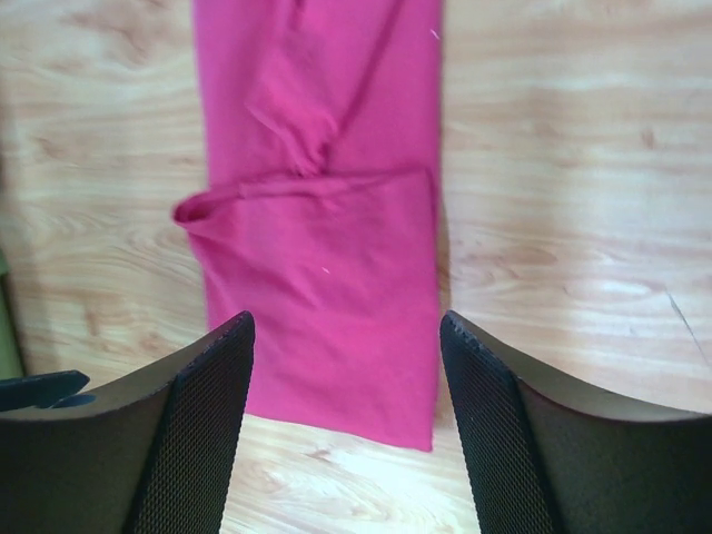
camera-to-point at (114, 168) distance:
15.5 inches
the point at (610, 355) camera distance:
9.8 inches
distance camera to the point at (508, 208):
10.1 inches
